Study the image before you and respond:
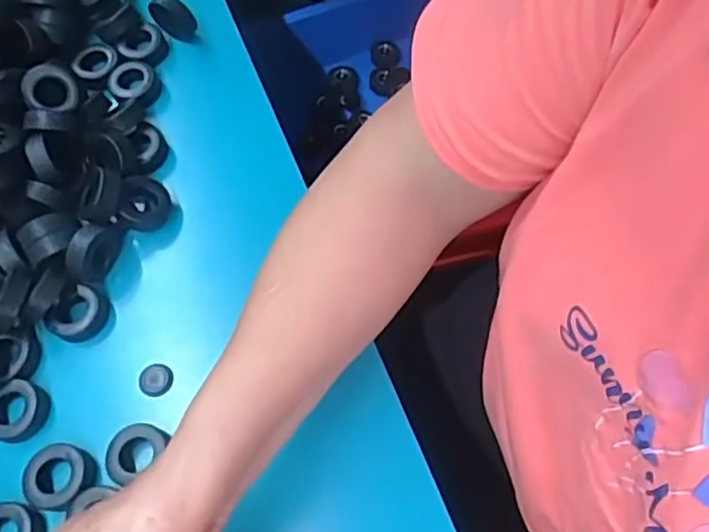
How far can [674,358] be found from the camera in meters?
0.25

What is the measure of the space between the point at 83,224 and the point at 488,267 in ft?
0.96

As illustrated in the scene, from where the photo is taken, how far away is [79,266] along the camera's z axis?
0.47 meters

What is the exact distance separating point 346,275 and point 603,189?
136 millimetres

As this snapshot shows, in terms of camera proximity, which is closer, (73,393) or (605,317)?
(605,317)

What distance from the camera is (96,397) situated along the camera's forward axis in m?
0.45

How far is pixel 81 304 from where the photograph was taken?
18.67 inches

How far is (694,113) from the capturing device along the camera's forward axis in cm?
22.3

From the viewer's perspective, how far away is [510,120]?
300 mm

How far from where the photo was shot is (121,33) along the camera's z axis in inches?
22.76

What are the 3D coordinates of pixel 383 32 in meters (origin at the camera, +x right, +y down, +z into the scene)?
(0.040, -0.320, 0.916)

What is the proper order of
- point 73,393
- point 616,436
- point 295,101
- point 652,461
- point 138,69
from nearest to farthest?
point 652,461 → point 616,436 → point 73,393 → point 138,69 → point 295,101

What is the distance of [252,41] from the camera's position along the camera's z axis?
0.86 meters

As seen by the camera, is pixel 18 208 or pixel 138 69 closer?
pixel 18 208

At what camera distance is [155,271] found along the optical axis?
0.48 metres

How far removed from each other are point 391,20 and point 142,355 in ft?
2.06

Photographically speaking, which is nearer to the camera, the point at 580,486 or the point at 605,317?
the point at 605,317

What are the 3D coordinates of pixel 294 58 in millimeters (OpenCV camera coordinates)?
(-79, -274, 893)

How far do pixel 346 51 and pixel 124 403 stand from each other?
633mm

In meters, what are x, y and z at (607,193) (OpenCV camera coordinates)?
(0.101, -0.029, 0.261)

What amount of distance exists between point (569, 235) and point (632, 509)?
0.14m

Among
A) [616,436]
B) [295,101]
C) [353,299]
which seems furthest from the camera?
[295,101]

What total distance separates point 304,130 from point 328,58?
0.14 meters
